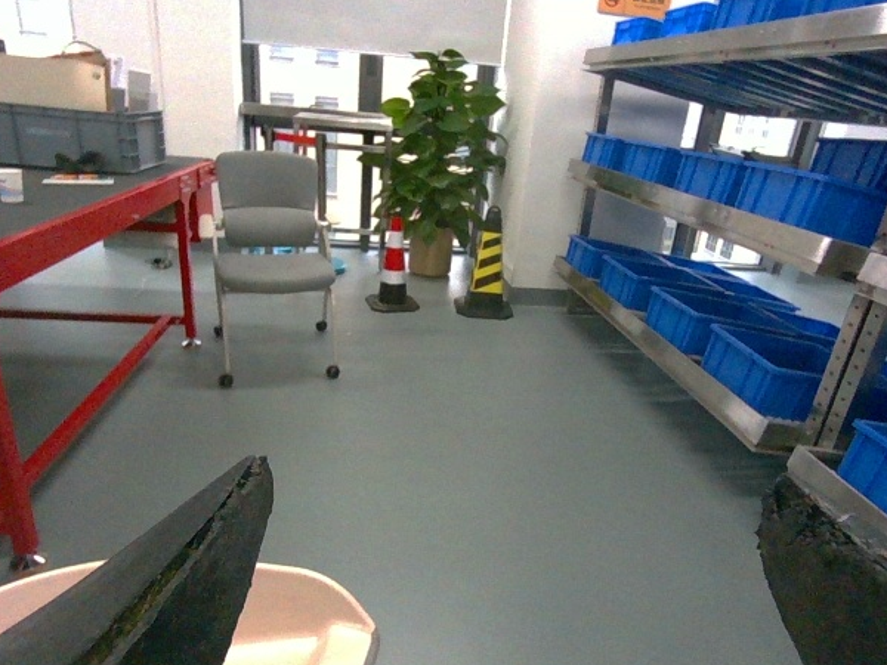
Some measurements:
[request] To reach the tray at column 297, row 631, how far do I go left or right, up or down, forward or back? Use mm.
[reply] left 75, down 167, forward 81
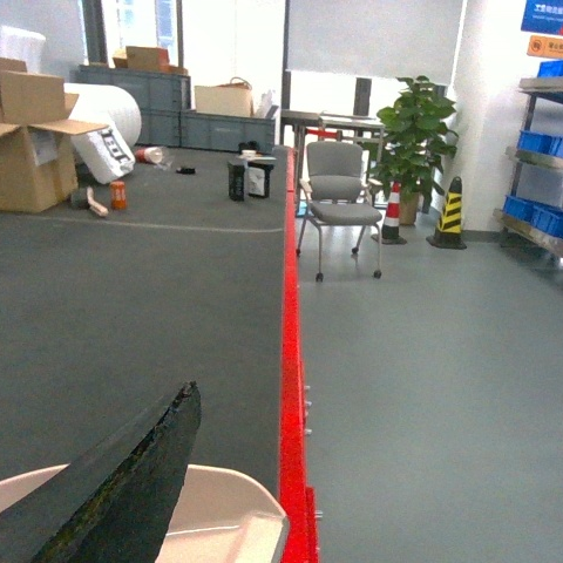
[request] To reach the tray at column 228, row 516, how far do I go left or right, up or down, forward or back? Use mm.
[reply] left 76, down 184, forward 96
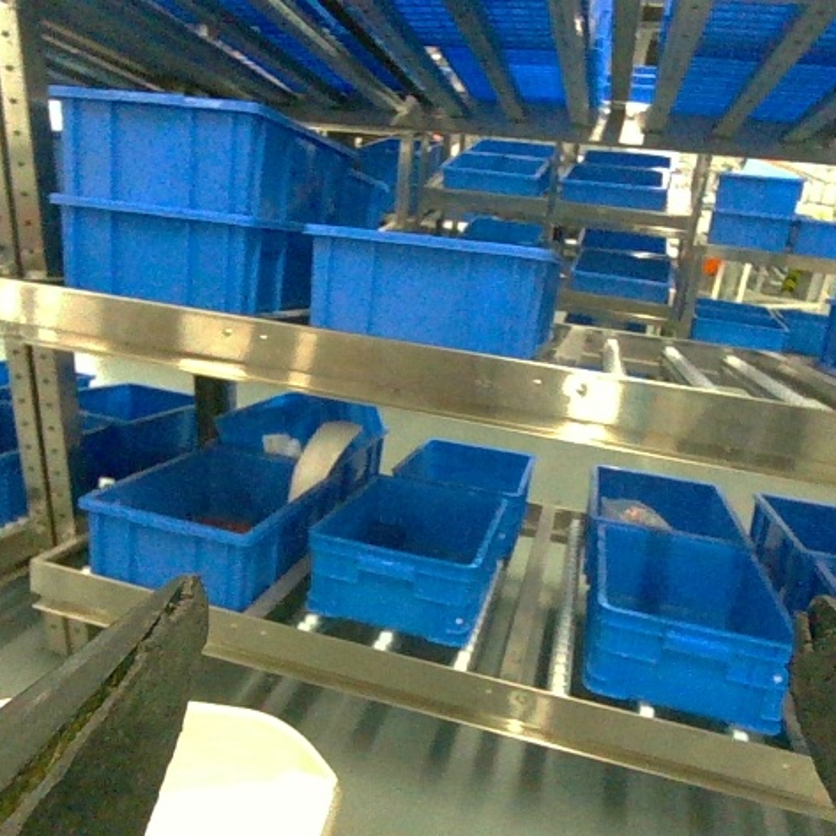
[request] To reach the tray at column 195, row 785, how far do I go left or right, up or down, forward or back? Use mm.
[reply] left 94, down 177, forward 88
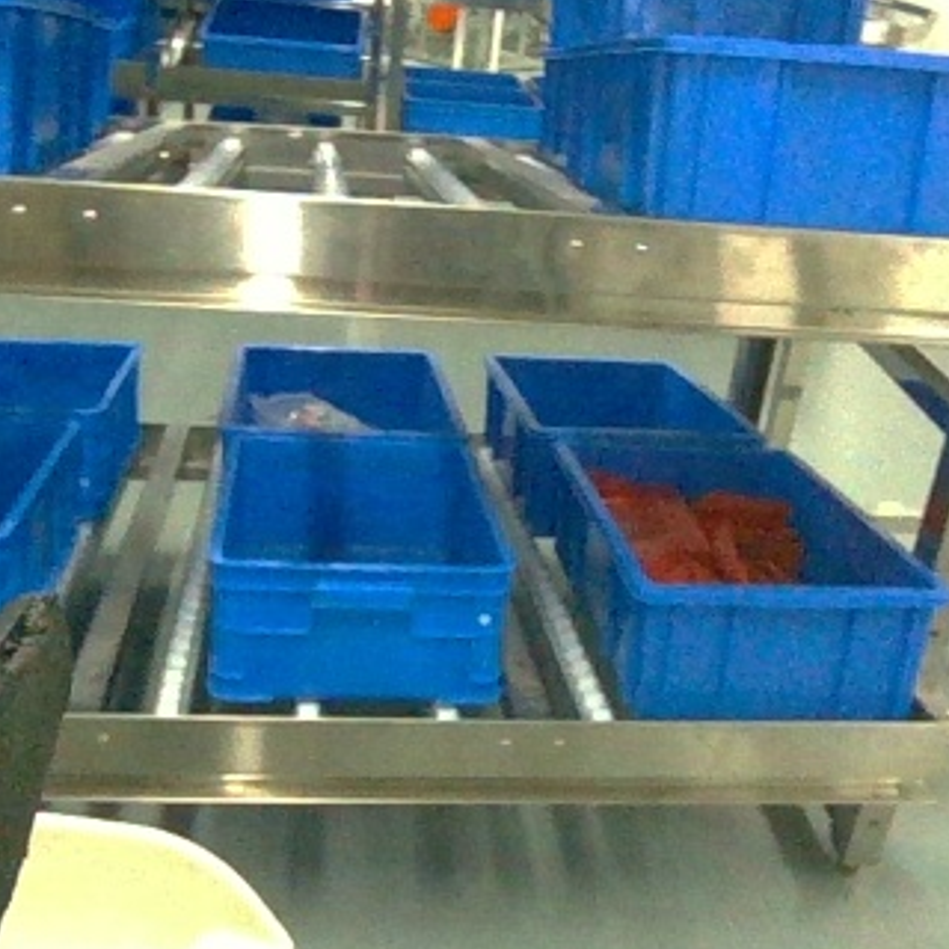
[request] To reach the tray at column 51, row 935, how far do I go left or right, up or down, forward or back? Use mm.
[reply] left 91, down 168, forward 84
